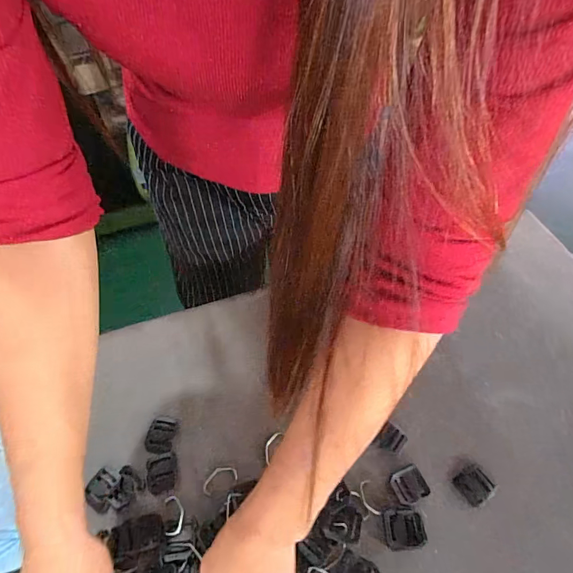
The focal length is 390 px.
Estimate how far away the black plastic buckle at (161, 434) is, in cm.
41.8
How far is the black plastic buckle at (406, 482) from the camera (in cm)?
38.0
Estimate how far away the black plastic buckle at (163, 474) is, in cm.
39.7
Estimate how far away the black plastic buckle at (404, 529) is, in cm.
35.9
